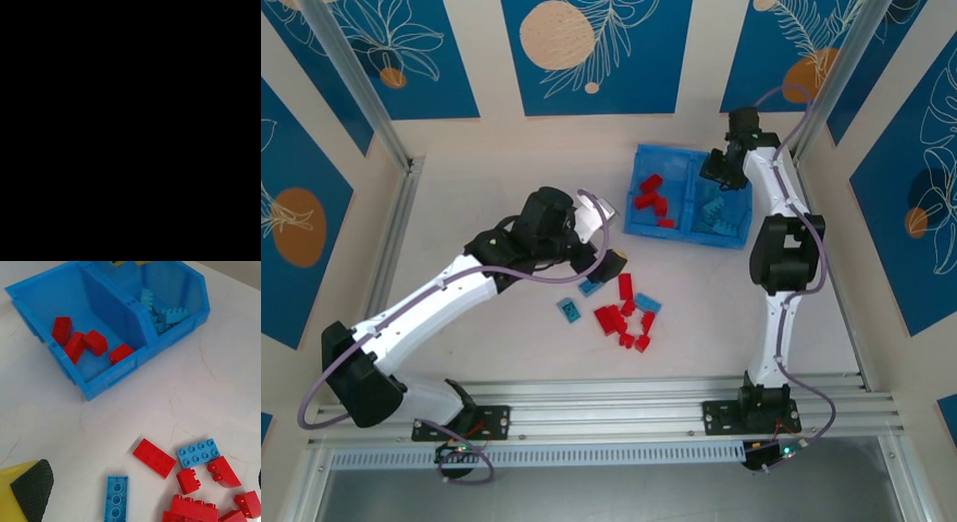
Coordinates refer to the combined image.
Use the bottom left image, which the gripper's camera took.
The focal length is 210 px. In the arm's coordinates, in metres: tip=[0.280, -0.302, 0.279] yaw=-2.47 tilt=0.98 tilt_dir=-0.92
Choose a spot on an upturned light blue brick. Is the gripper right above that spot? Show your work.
Upturned light blue brick: at (117, 498)
Going straight down, the gripper lands at: (150, 503)
Gap right in the image ≈ -0.048 m
Gap up in the image ≈ 0.006 m
Image right, in the arm's axes = (cos(yaw), sin(yaw)) = (cos(-2.47), sin(-2.47)) = (-0.783, -0.622)
Image up, in the arm's axes = (-sin(yaw), cos(yaw)) = (0.622, -0.783)
Move = gap right × image right + gap up × image up = -0.048 × (-0.783, -0.622) + 0.006 × (0.622, -0.783) = (0.041, 0.025) m
Target = tip + move = (0.280, -0.302) + (0.041, 0.025) = (0.321, -0.277) m
Distance to move = √(0.041² + 0.025²) = 0.048 m
Lined up (within 0.02 m)? 0.048 ≥ 0.02, so no
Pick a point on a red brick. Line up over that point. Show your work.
Red brick: at (155, 457)
Going straight down, the gripper lands at: (150, 503)
Gap right in the image ≈ 0.007 m
Gap up in the image ≈ 0.063 m
Image right, in the arm's axes = (cos(yaw), sin(yaw)) = (cos(-2.47), sin(-2.47)) = (-0.783, -0.622)
Image up, in the arm's axes = (-sin(yaw), cos(yaw)) = (0.622, -0.783)
Move = gap right × image right + gap up × image up = 0.007 × (-0.783, -0.622) + 0.063 × (0.622, -0.783) = (0.034, -0.054) m
Target = tip + move = (0.280, -0.302) + (0.034, -0.054) = (0.314, -0.356) m
Distance to move = √(0.034² + (-0.054)²) = 0.064 m
Already lined up (within 0.02 m)? 0.064 ≥ 0.02, so no
